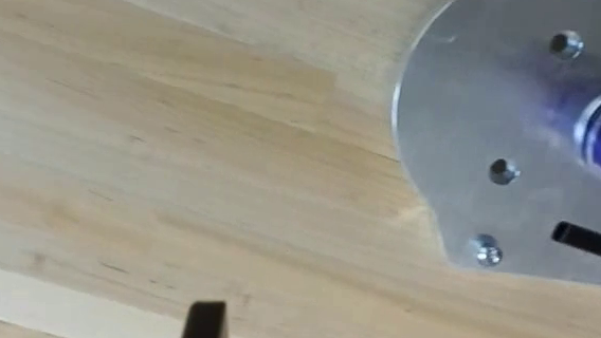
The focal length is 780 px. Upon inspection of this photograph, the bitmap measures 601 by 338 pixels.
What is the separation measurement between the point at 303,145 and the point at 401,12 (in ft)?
0.271

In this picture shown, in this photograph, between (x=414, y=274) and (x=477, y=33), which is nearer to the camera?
(x=477, y=33)

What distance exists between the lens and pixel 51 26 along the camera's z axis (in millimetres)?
387

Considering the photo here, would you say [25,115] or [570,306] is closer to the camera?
[25,115]

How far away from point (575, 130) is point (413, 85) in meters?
0.089

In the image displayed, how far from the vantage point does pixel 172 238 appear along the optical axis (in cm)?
42.6

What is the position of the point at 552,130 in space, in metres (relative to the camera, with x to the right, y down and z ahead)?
(0.130, -0.019, 0.407)

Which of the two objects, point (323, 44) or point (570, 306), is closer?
point (323, 44)

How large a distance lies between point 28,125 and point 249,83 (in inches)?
4.58

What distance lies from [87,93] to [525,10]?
0.724ft

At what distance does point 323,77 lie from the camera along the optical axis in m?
0.401

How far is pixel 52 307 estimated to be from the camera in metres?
0.439

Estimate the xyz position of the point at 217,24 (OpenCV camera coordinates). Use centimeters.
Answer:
(-4.1, -7.0, 39.1)

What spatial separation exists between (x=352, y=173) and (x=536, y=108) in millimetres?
99

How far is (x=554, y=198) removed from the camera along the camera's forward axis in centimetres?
42.0

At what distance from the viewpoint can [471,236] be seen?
0.426 meters

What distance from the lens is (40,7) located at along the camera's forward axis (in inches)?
15.15

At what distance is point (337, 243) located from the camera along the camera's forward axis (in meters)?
0.432

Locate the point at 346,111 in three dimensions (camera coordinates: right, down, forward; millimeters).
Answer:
(24, -29, 408)

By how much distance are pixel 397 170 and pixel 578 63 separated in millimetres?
104

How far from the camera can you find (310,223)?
16.82 inches
